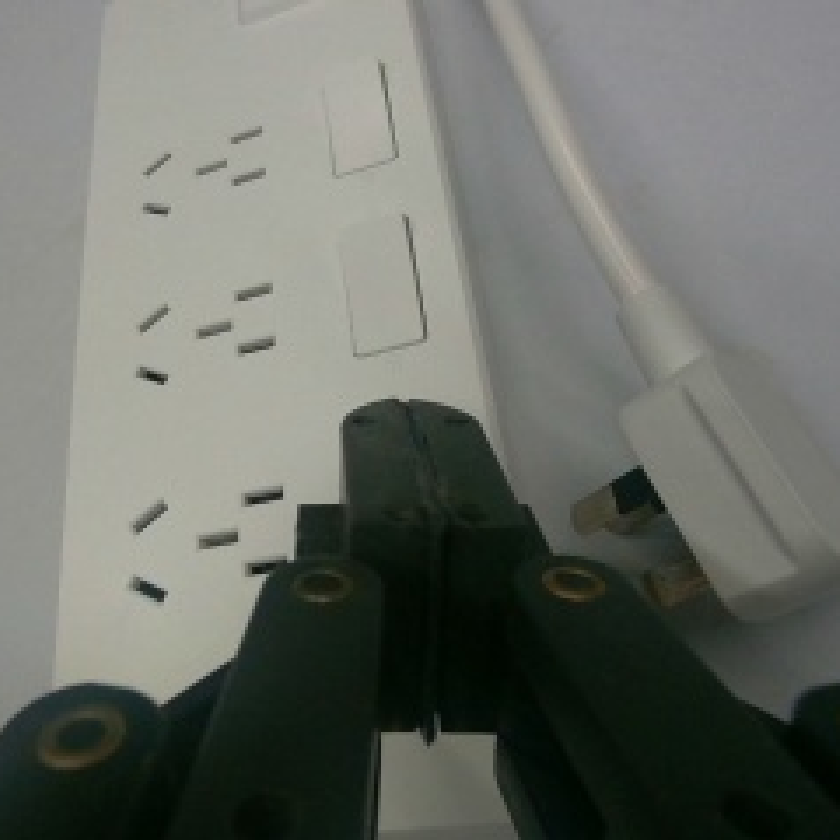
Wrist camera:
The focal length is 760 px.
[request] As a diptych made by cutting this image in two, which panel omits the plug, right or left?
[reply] left
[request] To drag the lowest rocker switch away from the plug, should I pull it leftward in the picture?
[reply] yes
